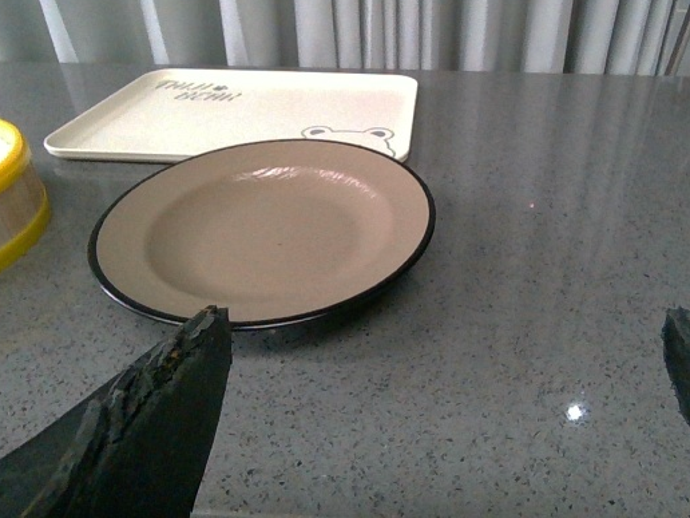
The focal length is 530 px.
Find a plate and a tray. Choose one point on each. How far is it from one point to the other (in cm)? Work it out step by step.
Plate: pixel (265, 230), depth ~ 38.5 cm
Tray: pixel (237, 110), depth ~ 64.2 cm
Difference in the image plane ~ 16.3 cm
Depth difference = 64.2 - 38.5 = 25.7 cm
Straight-line distance = sqrt(difference in the image plane**2 + depth difference**2) = sqrt(16.3**2 + 25.7**2) = 30.4 cm
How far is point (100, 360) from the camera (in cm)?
30.8
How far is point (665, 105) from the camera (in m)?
0.664
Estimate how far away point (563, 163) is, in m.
0.525
